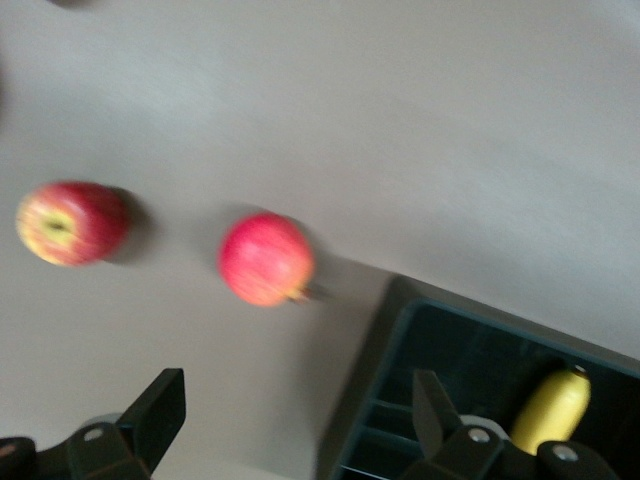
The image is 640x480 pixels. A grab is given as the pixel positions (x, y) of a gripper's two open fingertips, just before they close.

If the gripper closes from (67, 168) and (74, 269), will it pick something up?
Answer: Yes

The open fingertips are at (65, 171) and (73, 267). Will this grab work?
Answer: Yes

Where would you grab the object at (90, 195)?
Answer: [[65, 169], [100, 270]]

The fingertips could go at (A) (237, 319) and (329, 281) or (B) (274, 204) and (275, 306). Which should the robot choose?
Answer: B

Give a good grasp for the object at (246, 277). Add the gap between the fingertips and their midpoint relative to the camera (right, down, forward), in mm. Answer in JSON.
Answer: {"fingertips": [[221, 231], [314, 283]], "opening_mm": 90, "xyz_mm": [-47, 12, 331]}

